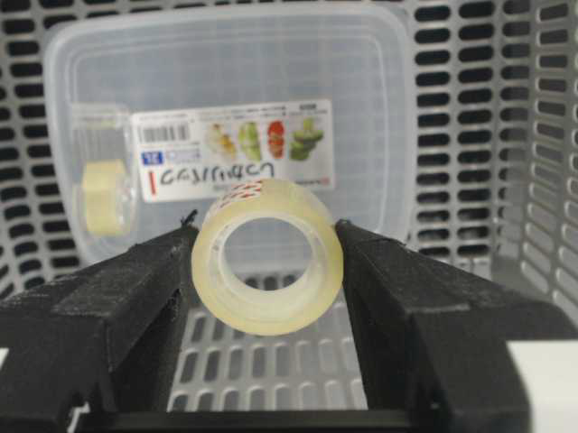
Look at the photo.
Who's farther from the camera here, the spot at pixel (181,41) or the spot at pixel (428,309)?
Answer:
spot at pixel (181,41)
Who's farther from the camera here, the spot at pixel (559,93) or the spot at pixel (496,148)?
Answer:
spot at pixel (496,148)
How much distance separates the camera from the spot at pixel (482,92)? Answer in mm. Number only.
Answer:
398
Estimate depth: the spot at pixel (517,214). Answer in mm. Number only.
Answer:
407
